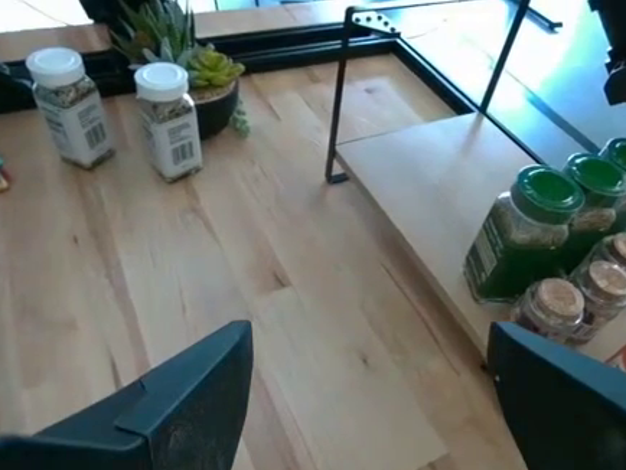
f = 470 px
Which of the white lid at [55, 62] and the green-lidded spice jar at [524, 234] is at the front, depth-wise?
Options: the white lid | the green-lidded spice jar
the green-lidded spice jar
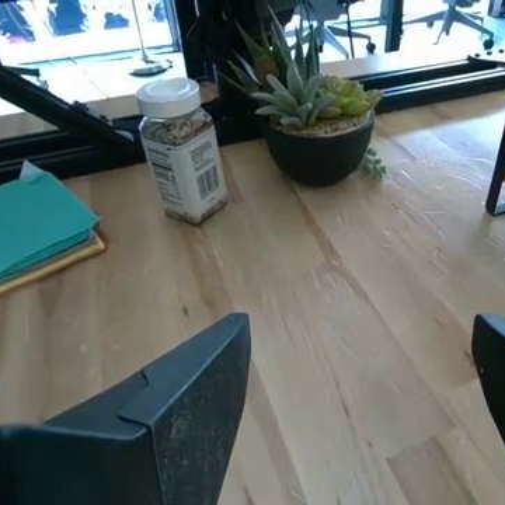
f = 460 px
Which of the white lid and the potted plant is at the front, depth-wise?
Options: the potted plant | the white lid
the white lid
